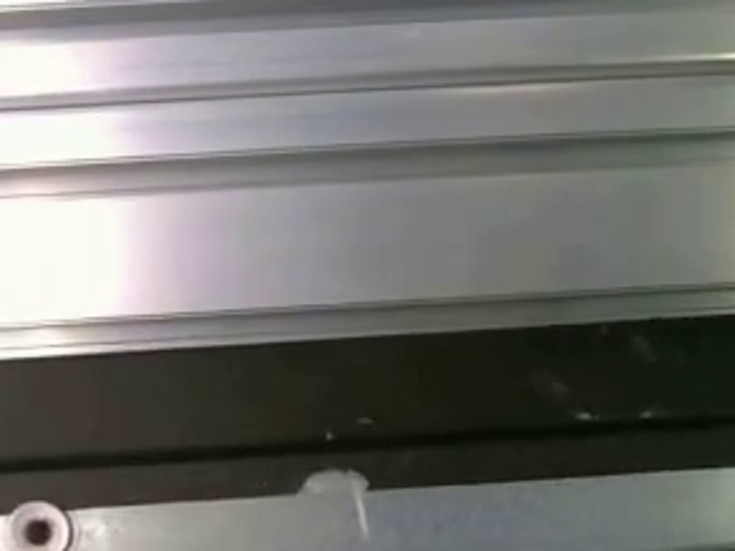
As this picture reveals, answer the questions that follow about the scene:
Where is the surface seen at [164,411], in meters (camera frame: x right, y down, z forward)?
(-0.015, 0.010, 0.076)

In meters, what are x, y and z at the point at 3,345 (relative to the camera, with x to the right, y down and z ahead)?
(-0.091, 0.018, 0.255)

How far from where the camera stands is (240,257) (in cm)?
25.8

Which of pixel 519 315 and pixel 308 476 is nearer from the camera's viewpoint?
pixel 308 476

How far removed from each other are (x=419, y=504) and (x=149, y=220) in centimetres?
19.5

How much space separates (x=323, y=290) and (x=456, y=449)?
0.18m

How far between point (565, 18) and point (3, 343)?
164 mm

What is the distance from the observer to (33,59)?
26.2cm

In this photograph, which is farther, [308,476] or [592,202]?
[592,202]

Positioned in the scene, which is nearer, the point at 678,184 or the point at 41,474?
the point at 41,474

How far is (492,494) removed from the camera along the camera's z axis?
7.5cm

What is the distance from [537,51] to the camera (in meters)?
0.26

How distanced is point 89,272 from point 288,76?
7.0 centimetres

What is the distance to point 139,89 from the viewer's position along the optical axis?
261mm

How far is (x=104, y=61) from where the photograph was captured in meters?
0.26

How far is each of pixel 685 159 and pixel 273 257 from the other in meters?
0.11

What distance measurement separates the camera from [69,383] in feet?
0.25

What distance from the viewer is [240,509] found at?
76mm

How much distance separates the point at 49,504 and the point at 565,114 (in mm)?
205

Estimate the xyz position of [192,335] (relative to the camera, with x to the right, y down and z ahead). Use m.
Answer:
(-0.044, 0.016, 0.256)

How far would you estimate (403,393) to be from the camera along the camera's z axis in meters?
0.07
